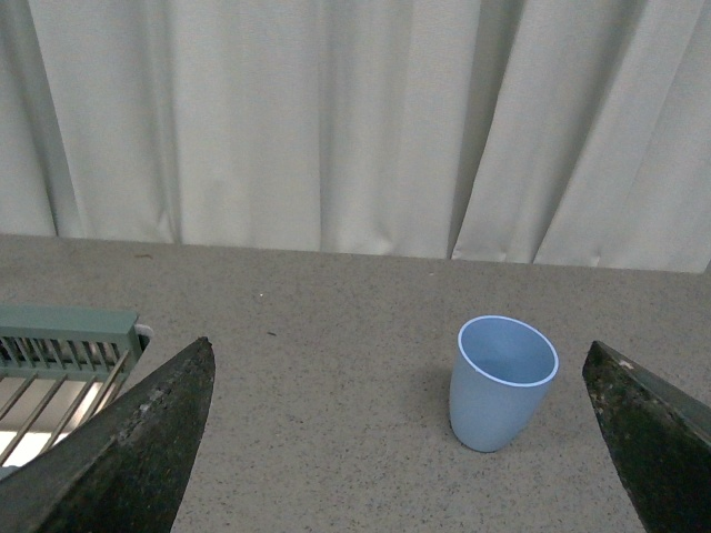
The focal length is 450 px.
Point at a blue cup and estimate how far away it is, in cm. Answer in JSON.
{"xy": [482, 376], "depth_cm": 33.2}
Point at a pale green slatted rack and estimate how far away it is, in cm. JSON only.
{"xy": [60, 344], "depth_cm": 50.6}
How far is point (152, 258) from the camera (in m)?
0.62
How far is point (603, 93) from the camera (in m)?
0.53
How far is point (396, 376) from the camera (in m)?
0.46
